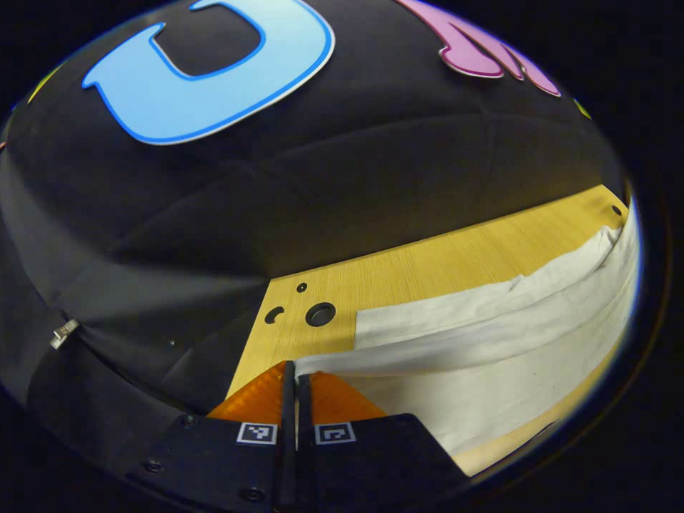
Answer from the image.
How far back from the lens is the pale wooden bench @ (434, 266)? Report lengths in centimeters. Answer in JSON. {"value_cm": 37.4}
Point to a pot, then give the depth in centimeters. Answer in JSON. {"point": null, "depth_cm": null}
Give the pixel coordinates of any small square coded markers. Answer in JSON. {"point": [258, 432]}
